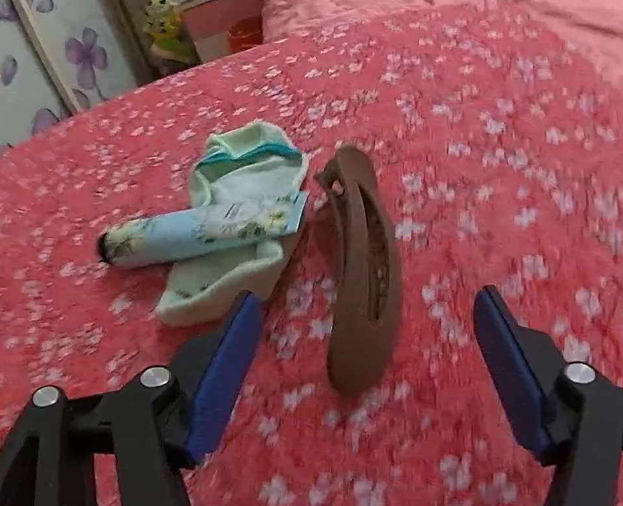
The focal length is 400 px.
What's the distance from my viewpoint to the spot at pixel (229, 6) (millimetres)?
The camera is 1542 millimetres from the spot at pixel (229, 6).
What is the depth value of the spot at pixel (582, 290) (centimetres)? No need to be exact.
It's 13 centimetres away.
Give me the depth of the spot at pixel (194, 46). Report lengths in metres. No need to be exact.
That's 1.81 metres.
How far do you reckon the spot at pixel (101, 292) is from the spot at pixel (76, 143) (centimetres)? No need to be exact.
20 centimetres
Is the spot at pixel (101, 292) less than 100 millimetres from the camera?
no
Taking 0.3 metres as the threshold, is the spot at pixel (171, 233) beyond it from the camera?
no
